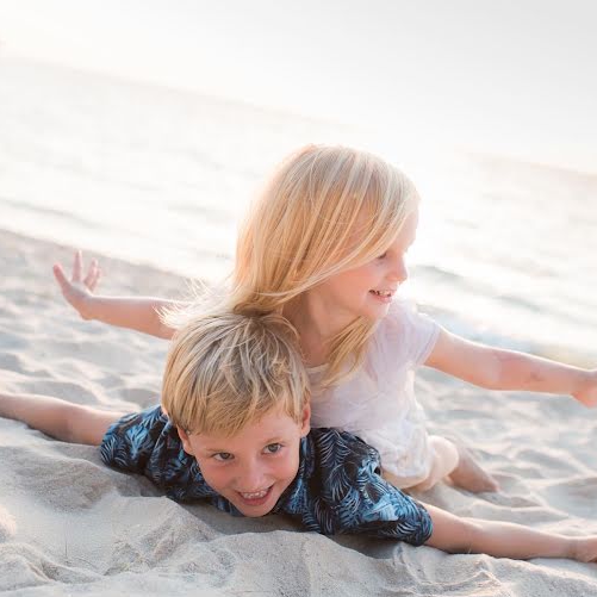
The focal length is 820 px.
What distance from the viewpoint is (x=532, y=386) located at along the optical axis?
2664 millimetres

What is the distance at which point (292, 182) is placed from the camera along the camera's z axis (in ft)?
8.13

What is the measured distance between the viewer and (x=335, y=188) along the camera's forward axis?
240 centimetres

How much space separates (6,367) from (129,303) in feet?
3.38

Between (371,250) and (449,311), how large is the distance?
468 cm

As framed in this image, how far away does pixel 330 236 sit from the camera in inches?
94.6

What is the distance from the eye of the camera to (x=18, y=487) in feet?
7.78

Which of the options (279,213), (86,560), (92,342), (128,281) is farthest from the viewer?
(128,281)

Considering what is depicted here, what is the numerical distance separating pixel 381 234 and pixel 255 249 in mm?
409

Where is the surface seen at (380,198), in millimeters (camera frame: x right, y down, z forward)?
(238, -290, 2386)

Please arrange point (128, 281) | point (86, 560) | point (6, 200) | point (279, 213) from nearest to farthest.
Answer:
point (86, 560) < point (279, 213) < point (128, 281) < point (6, 200)

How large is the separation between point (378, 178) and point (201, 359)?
0.74 m

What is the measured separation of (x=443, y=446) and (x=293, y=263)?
1109mm

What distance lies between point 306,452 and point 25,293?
2987mm

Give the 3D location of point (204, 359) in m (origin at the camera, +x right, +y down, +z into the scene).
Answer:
(-0.26, 0.17, 2.25)

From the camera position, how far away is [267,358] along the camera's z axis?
2.28 m

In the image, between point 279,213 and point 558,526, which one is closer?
point 279,213

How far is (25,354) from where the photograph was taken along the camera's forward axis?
384cm

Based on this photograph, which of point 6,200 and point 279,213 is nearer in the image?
point 279,213

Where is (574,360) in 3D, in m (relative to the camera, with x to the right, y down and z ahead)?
(2.09, 0.47, 6.22)

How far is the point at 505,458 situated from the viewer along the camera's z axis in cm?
379

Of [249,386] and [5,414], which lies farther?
[5,414]

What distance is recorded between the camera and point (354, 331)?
255 centimetres
